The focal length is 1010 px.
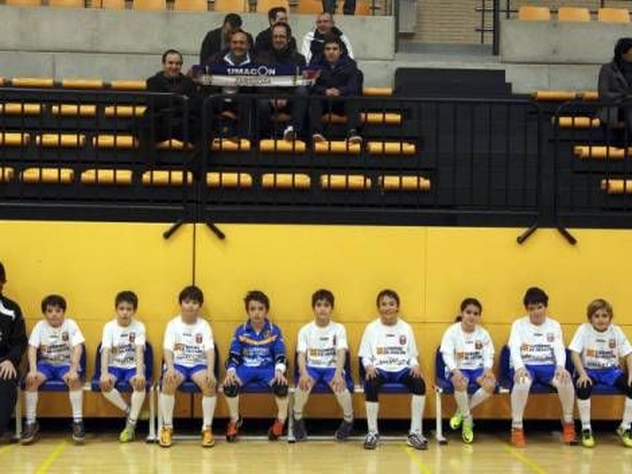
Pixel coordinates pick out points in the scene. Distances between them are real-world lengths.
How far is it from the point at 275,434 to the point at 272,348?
2.40 ft

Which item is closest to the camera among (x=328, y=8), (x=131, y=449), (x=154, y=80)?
(x=131, y=449)

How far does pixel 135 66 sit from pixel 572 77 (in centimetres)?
601

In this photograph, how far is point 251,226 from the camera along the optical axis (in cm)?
906

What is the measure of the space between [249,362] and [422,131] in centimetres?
350

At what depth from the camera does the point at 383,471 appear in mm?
7559

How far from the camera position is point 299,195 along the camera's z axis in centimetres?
931

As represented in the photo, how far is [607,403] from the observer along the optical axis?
9.26 meters

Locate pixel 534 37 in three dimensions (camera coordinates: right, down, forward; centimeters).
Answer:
(301, -276, 1402)

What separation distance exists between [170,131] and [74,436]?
285 centimetres

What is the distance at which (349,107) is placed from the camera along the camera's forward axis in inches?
397

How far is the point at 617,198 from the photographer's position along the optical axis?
9.51m

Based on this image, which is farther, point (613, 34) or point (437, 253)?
point (613, 34)

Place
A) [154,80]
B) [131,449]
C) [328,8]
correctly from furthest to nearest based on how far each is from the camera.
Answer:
1. [328,8]
2. [154,80]
3. [131,449]

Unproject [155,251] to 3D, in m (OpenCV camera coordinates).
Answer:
(-1.43, 0.13, 9.00)

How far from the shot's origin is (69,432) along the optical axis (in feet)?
29.2

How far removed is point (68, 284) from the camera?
8964mm

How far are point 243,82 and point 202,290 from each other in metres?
2.12

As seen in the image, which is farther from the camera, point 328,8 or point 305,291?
point 328,8

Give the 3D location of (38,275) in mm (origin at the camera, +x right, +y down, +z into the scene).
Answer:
(-2467, 341, 8943)

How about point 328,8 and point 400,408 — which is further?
point 328,8

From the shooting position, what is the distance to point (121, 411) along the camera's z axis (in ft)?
29.4

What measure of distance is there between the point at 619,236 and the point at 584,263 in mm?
404
